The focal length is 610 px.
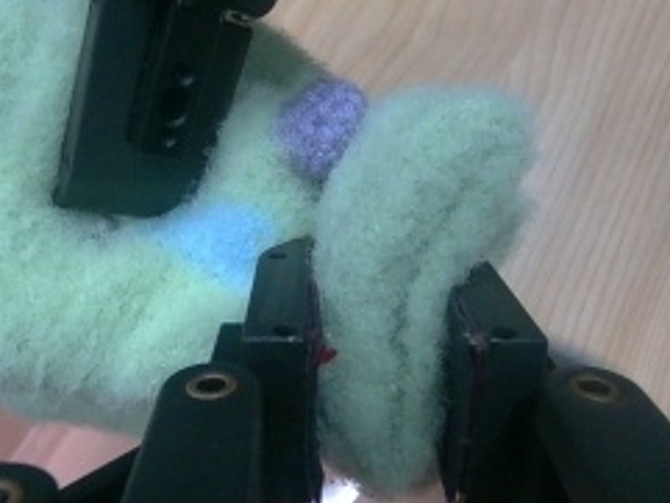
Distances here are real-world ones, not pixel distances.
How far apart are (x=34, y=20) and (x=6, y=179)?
0.030 metres

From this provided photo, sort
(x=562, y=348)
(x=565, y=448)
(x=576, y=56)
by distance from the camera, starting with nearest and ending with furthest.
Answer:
(x=565, y=448) → (x=562, y=348) → (x=576, y=56)

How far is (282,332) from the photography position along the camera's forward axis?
0.249 ft

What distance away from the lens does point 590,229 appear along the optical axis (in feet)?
0.823

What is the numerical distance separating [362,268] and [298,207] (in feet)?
0.055

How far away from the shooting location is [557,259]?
0.249 m

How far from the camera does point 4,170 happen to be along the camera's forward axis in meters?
0.102

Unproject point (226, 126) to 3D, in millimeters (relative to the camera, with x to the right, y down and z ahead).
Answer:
(-17, -19, 94)

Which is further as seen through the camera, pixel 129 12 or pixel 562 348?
pixel 562 348

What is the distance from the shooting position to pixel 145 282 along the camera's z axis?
0.091 m

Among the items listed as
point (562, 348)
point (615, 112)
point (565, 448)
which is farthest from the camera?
point (615, 112)

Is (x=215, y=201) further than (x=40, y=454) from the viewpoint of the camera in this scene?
No

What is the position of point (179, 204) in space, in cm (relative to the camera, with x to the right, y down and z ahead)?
(-2.5, -0.8, 9.7)

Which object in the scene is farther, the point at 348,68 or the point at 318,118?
the point at 348,68

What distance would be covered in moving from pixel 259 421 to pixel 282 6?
1.250 ft

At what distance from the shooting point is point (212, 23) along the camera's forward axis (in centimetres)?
8.4

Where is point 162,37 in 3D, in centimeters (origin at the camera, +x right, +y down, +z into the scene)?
(-2.4, -3.0, 8.5)

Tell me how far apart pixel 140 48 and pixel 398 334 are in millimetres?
56

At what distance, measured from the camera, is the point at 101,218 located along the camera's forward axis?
9.4cm

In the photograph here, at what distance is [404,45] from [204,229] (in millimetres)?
276

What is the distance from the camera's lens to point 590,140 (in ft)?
0.892

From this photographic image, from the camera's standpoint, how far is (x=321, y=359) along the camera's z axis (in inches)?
3.41
